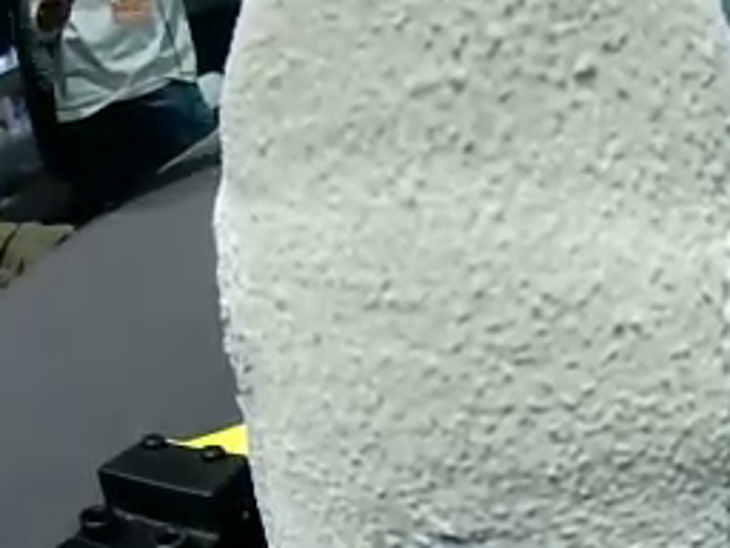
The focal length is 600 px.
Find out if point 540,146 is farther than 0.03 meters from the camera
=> Yes.
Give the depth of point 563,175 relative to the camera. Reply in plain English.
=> About 0.052 meters from the camera.
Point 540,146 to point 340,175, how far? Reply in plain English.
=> I get 0.020 meters.
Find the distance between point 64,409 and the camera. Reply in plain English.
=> Its depth is about 0.222 meters.
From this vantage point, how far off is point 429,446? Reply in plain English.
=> Depth: 0.058 meters.
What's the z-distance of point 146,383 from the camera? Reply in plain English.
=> About 0.226 meters from the camera.
